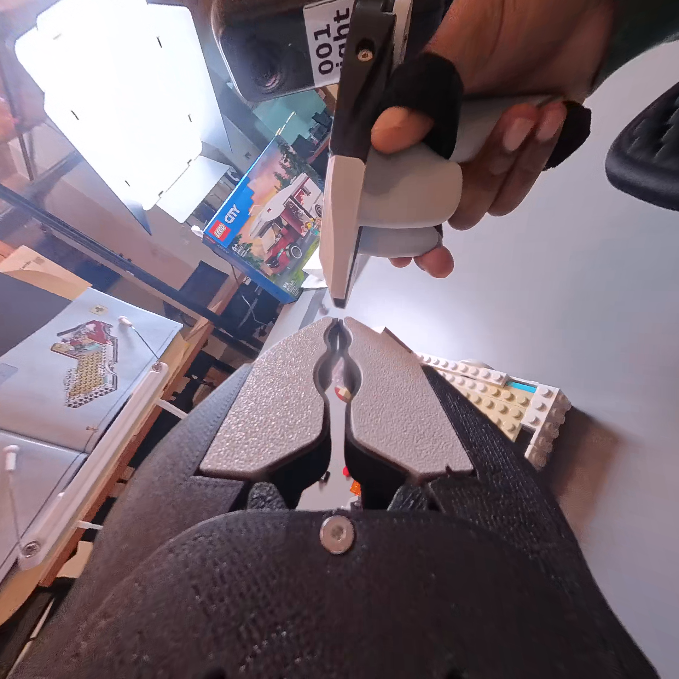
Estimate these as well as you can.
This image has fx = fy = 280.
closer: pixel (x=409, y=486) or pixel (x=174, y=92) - pixel (x=409, y=486)
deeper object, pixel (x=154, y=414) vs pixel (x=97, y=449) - pixel (x=154, y=414)
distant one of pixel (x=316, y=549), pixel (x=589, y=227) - pixel (x=589, y=227)
